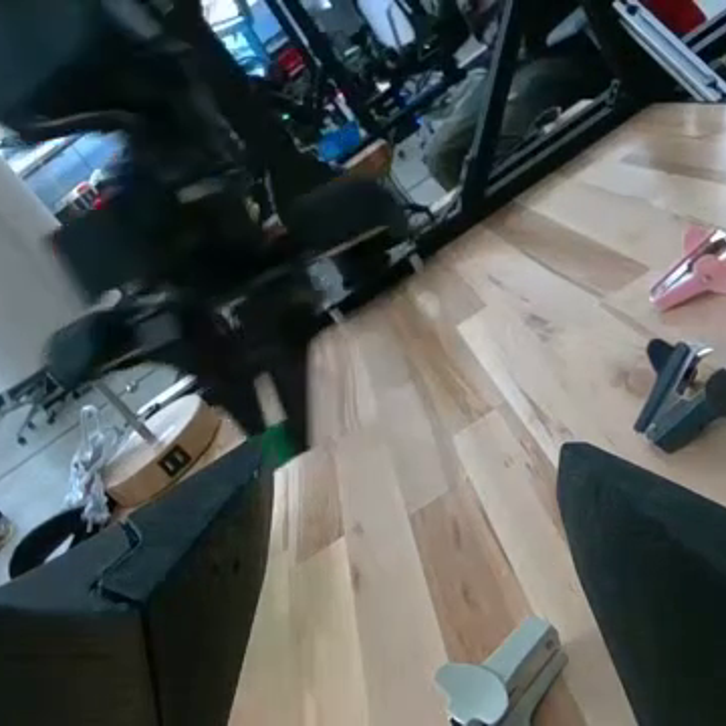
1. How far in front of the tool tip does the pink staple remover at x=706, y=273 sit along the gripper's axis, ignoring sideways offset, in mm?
Roughly 280 millimetres.
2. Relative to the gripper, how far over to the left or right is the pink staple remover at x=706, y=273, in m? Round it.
0.19 metres right, roughly.
